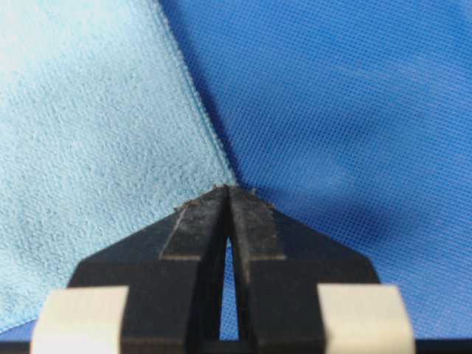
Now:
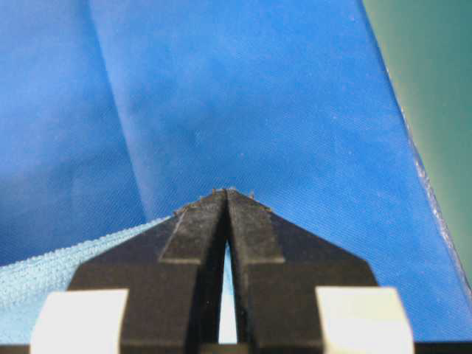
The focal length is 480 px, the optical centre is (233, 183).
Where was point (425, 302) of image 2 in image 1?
out of view
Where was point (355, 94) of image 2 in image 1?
out of view
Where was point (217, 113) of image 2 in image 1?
out of view
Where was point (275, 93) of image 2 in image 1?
out of view
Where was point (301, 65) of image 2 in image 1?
out of view
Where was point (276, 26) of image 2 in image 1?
out of view
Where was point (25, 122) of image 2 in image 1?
out of view
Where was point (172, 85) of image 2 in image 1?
out of view
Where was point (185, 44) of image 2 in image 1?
out of view
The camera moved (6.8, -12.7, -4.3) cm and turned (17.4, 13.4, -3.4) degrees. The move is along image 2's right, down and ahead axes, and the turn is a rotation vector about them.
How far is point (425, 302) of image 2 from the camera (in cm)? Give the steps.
Same point in image 1: out of view, so can't triangulate
Depth by eye ~ 29.0 cm
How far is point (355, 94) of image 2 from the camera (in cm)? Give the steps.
Same point in image 1: out of view, so can't triangulate
Depth by eye ~ 31.6 cm
